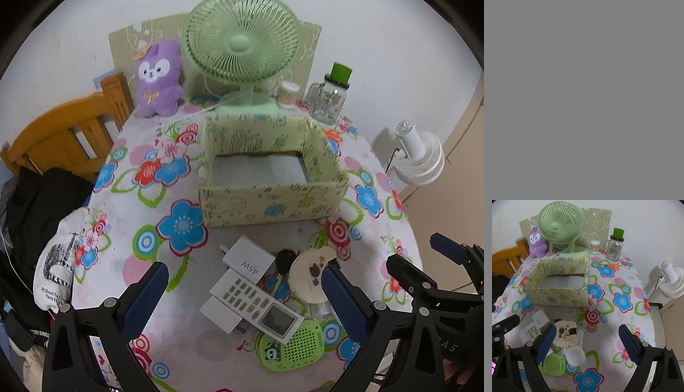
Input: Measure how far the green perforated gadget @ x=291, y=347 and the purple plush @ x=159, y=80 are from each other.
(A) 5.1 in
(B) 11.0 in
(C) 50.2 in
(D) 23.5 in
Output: (D) 23.5 in
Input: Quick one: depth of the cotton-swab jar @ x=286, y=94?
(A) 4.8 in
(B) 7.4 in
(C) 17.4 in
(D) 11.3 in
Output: (C) 17.4 in
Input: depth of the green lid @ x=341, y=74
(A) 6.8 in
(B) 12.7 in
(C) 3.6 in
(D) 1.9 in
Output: (B) 12.7 in
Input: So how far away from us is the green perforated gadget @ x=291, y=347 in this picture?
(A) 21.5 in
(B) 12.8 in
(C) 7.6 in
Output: (C) 7.6 in
